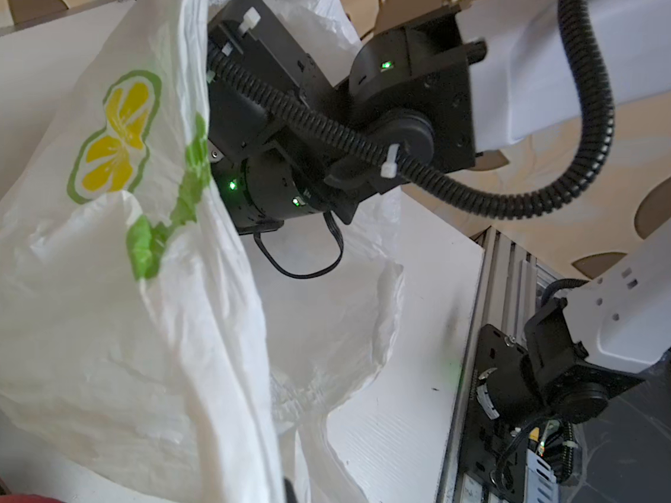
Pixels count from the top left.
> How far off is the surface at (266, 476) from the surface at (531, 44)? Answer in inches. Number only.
7.9
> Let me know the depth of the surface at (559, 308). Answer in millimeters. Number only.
393
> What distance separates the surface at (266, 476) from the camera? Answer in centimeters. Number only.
7.6
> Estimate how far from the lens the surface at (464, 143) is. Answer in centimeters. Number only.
21.9
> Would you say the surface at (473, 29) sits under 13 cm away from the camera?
No.
